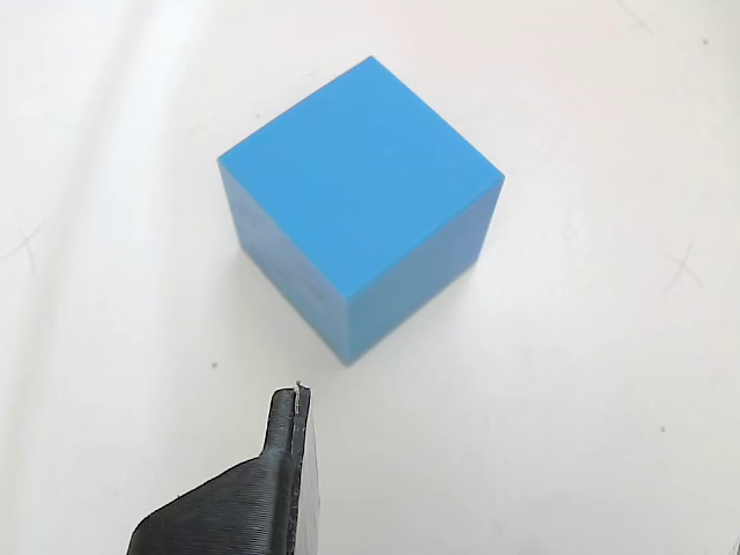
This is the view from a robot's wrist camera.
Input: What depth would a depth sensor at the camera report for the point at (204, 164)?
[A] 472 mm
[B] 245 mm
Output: [B] 245 mm
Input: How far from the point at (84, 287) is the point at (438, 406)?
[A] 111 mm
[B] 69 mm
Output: [A] 111 mm
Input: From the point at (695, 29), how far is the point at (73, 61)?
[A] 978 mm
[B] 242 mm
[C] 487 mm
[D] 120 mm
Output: [B] 242 mm
